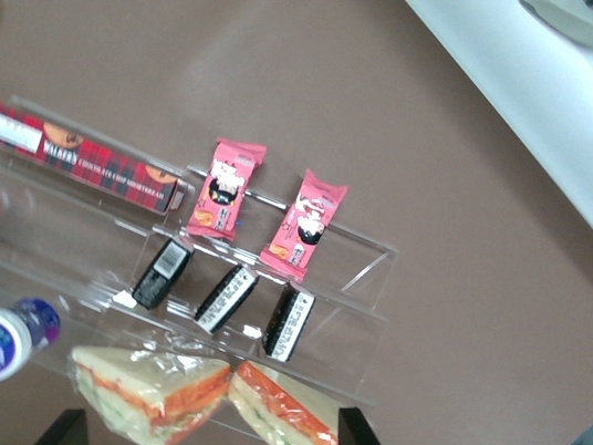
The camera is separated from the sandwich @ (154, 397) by 12.5 in.
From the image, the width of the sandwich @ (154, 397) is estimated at 5.0 in.
